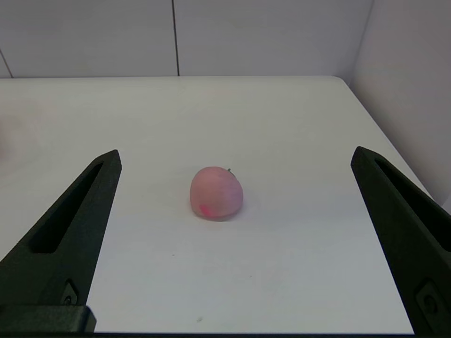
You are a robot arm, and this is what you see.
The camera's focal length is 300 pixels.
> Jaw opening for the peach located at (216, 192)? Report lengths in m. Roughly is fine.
0.06 metres
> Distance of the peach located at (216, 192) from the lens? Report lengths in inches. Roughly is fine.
13 inches
